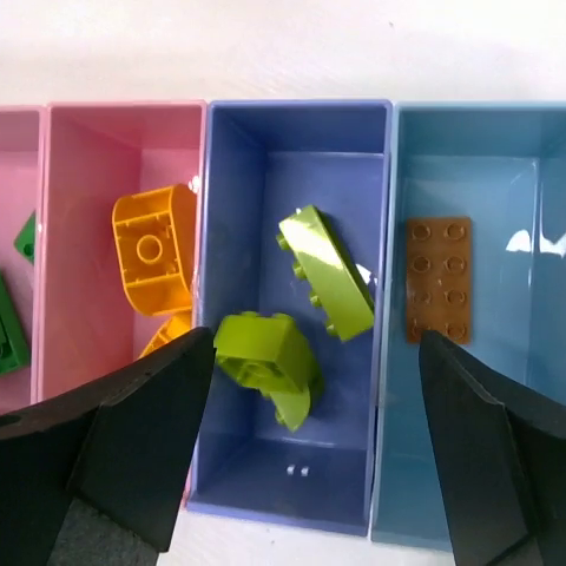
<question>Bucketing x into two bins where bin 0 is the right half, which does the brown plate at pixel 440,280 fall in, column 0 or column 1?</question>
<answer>Column 0.</answer>
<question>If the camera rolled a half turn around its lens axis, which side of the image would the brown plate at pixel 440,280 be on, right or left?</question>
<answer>Left.</answer>
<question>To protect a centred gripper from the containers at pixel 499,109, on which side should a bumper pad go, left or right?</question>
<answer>Right.</answer>
